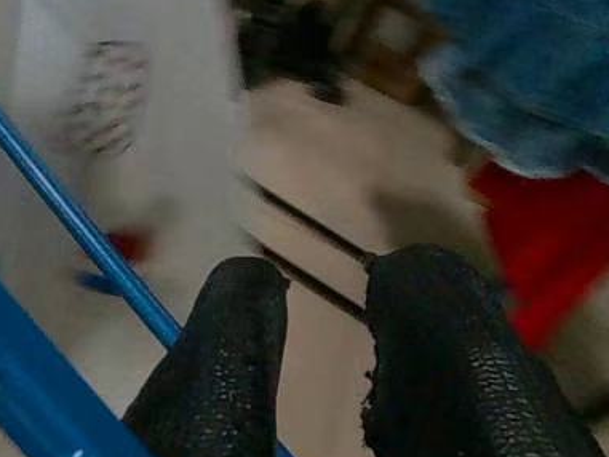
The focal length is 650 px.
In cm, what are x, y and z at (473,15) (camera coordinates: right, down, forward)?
(23.1, -29.2, 88.5)

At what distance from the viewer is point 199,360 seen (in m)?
0.07

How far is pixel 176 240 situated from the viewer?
336mm

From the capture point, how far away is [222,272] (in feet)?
0.29

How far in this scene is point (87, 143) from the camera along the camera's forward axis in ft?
0.96

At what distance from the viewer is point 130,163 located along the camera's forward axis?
31.0 centimetres

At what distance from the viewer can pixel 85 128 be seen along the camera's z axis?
0.29 m

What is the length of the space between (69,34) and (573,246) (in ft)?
2.46

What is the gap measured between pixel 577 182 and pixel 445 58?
25.2 centimetres

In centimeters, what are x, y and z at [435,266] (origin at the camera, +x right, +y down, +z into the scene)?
(1.7, 0.5, 8.6)

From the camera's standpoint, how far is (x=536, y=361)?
6.9cm

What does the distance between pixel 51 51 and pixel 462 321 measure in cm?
24.2

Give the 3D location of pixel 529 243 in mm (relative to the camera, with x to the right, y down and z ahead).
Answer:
(317, 21, 927)

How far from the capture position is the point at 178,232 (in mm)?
335

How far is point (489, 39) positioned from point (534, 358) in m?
0.85

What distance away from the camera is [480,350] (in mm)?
69

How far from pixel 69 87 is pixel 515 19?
0.70 metres
